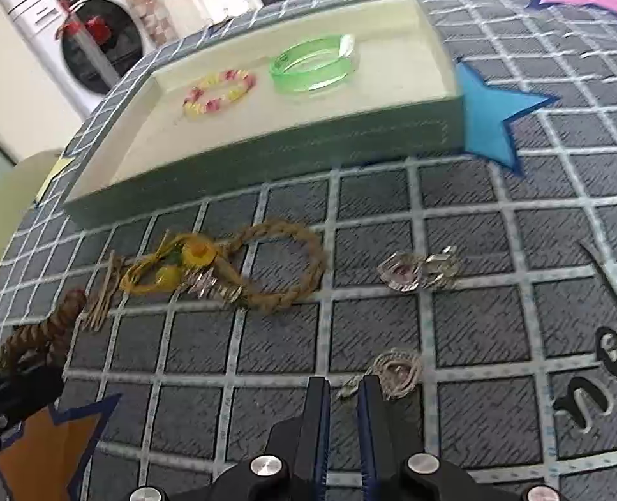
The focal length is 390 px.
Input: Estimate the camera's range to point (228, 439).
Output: 14.7 centimeters.
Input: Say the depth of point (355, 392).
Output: 14.3 centimeters.
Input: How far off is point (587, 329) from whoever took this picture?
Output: 12.2 centimeters.
